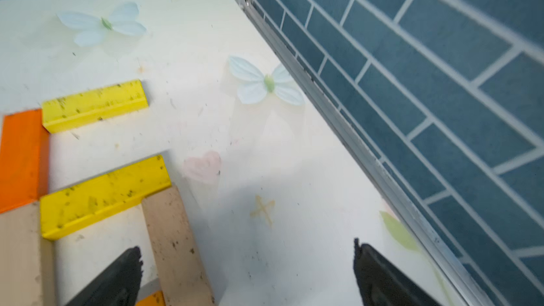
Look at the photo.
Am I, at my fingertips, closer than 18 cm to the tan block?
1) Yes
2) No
1)

